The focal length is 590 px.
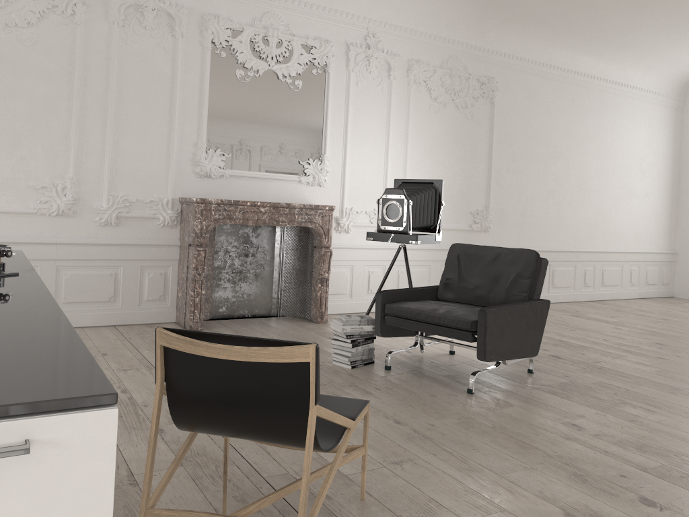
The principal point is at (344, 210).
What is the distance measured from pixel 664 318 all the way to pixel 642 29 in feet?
12.6

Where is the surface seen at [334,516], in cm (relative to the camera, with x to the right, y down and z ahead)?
(-4, 118, 229)

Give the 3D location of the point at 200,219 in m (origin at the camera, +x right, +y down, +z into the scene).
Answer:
(-1.34, 0.08, 5.54)

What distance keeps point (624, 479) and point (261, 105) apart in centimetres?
480

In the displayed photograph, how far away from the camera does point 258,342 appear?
1853 millimetres

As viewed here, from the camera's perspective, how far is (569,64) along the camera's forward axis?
8793 mm

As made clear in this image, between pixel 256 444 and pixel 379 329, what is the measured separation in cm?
174

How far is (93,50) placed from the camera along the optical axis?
5.45 m

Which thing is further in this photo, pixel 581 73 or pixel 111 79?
pixel 581 73

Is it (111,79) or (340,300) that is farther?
(340,300)

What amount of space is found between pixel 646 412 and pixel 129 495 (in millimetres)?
3133

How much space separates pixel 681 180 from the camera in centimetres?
1038

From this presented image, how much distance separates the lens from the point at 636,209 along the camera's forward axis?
979 centimetres

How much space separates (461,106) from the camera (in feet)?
25.5

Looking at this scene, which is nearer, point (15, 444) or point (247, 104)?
point (15, 444)

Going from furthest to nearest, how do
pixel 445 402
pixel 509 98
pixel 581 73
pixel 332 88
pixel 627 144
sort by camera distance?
pixel 627 144, pixel 581 73, pixel 509 98, pixel 332 88, pixel 445 402

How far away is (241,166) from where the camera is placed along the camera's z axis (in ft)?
20.4

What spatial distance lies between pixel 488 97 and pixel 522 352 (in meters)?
4.58

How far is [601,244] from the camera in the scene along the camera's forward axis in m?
9.35

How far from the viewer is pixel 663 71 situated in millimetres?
9711

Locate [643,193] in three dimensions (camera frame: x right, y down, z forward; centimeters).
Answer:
(497, -29, 989)

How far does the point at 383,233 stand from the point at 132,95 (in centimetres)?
271

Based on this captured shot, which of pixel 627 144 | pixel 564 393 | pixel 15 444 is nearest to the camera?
pixel 15 444
